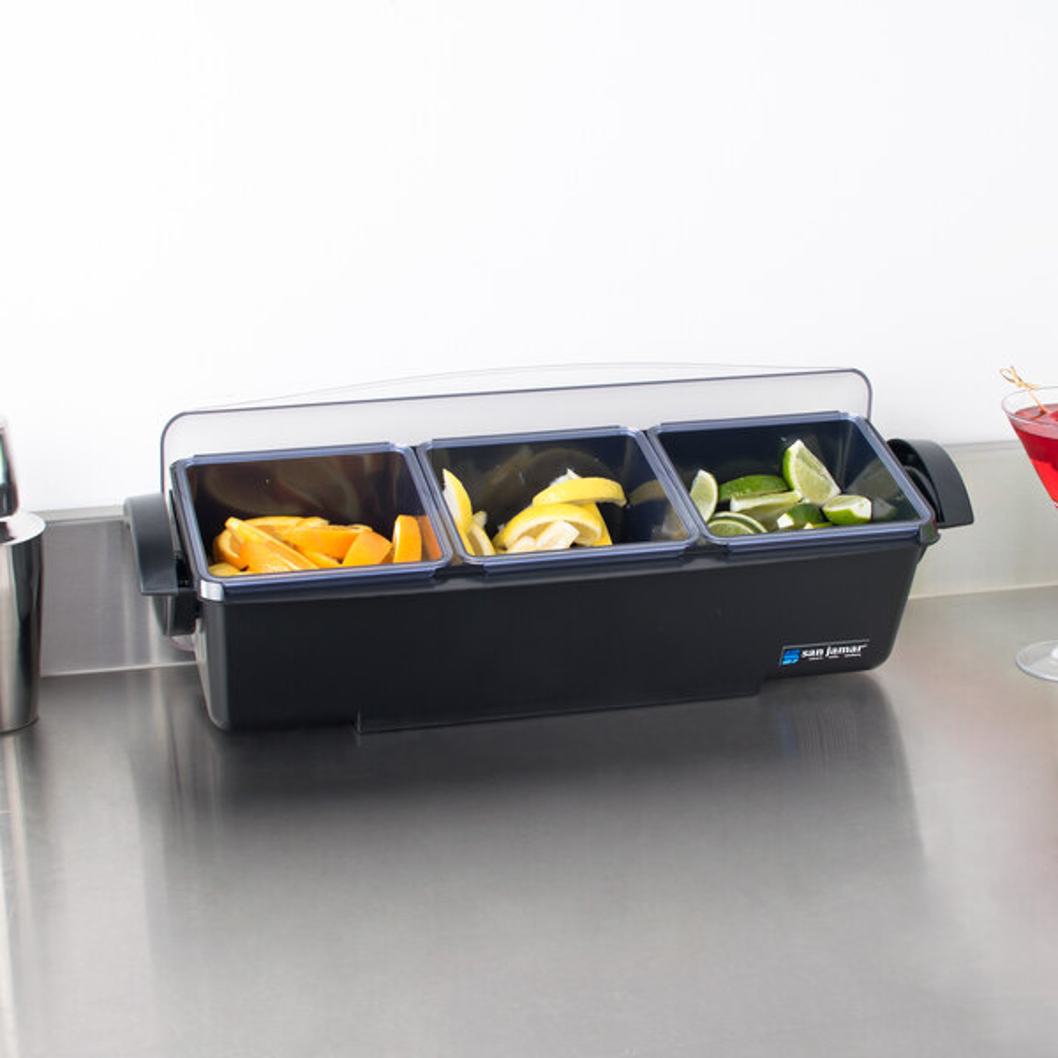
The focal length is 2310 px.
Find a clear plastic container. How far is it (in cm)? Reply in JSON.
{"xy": [764, 455], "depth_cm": 150.9}
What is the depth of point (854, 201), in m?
1.543
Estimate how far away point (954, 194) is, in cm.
156.1
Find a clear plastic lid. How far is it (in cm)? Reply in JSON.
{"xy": [510, 406], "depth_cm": 150.0}
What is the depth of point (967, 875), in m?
1.312
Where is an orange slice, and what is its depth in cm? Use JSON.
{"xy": [265, 549], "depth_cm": 137.1}
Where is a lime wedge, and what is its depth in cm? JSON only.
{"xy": [752, 485], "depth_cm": 146.3}
